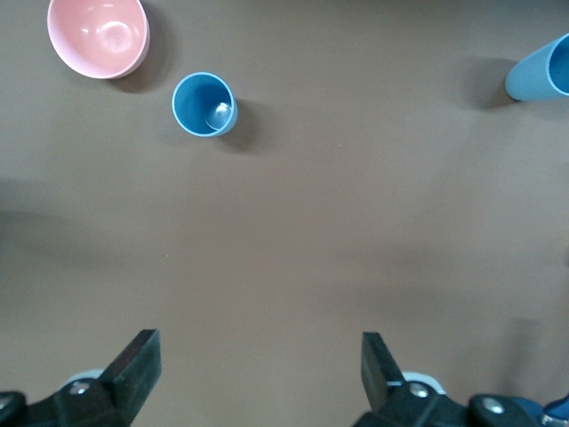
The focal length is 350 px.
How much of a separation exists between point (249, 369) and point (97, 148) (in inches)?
17.88

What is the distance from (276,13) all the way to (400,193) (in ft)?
1.100

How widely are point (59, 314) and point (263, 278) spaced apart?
36.5 centimetres

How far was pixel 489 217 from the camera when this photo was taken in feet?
1.839

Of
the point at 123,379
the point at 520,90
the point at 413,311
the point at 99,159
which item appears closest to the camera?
the point at 123,379

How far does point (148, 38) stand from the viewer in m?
0.480

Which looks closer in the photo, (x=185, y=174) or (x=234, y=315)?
(x=185, y=174)

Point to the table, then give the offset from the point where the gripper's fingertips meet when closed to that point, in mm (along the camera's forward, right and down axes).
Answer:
(258, 365), offset (445, -40, 207)

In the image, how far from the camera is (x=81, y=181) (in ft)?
1.824

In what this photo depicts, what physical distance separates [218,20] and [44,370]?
67.0cm

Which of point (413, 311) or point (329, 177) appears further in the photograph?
point (413, 311)

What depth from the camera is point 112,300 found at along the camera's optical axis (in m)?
0.590

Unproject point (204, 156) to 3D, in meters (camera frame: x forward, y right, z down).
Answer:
(0.548, -0.132, -0.094)

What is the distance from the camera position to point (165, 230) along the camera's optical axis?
1.867 ft

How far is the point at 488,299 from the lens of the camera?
23.00 inches

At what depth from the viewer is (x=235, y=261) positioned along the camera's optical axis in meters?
0.576

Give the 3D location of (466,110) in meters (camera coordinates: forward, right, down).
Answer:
(0.533, 0.280, -0.163)

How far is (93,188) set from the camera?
1.830ft
